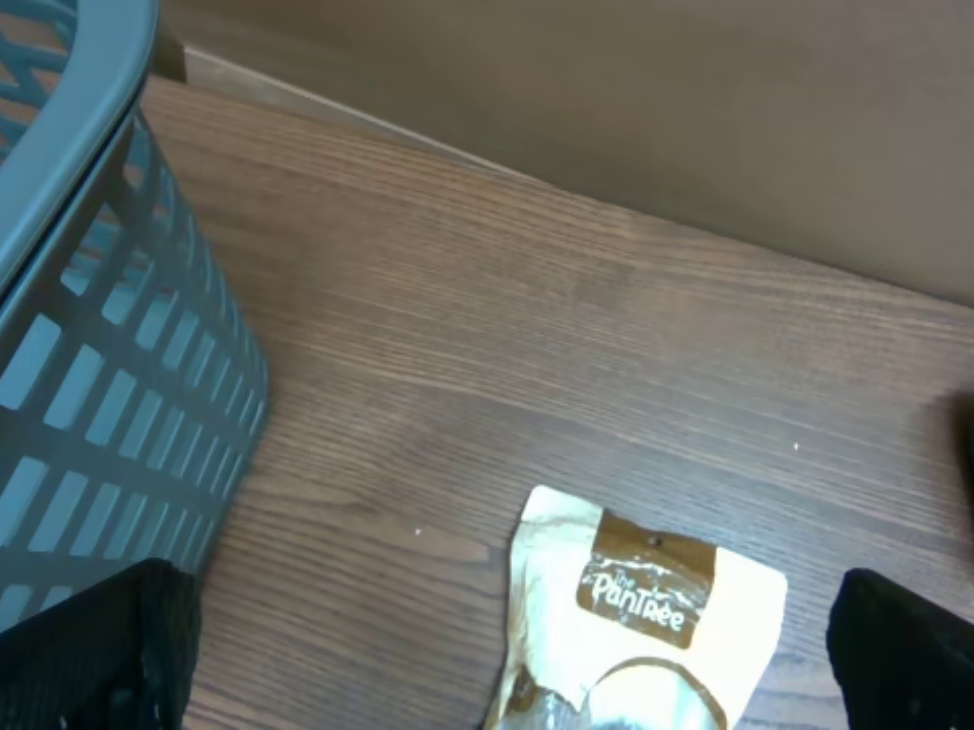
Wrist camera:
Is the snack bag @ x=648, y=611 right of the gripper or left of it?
right
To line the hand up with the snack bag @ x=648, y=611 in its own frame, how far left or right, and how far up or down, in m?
0.077 m right and 0.204 m down
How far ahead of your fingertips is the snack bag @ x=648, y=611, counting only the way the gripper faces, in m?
0.191 m
